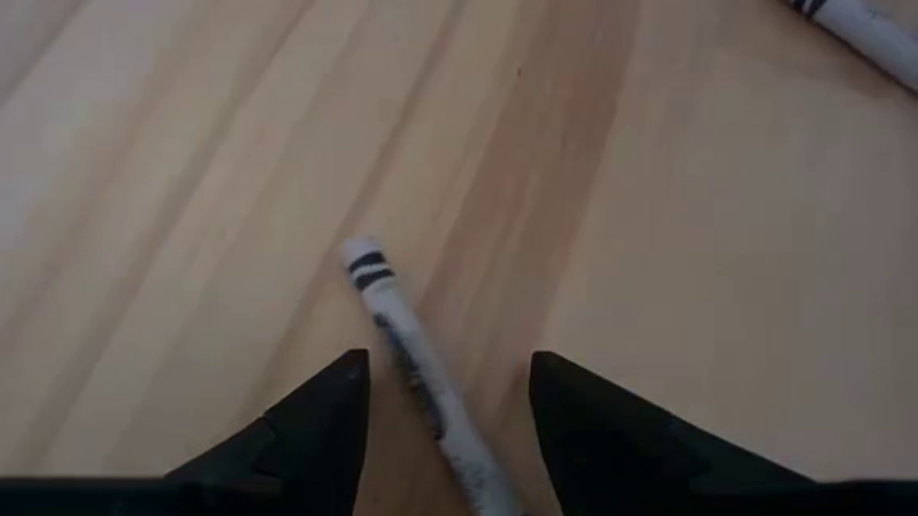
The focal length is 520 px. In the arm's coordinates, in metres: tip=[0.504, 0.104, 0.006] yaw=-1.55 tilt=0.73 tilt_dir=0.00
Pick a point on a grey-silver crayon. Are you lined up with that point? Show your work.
Grey-silver crayon: at (424, 394)
Where the gripper would land if lowered vertically: (458, 378)
Gap right in the image ≈ -0.008 m
Gap up in the image ≈ -0.004 m
Image right, in the arm's axes = (cos(yaw), sin(yaw)) = (cos(-1.55), sin(-1.55)) = (0.021, -1.000)
Image up, in the arm's axes = (-sin(yaw), cos(yaw)) = (1.000, 0.021)
Move = gap right × image right + gap up × image up = -0.008 × (0.021, -1.000) + (-0.004) × (1.000, 0.021) = (-0.004, 0.008) m
Goal = tip + move = (0.504, 0.104) + (-0.004, 0.008) = (0.500, 0.112) m
Distance to move = √((-0.004)² + 0.008²) = 0.009 m
Lined up (within 0.02 m)? 0.009 < 0.02, so yes
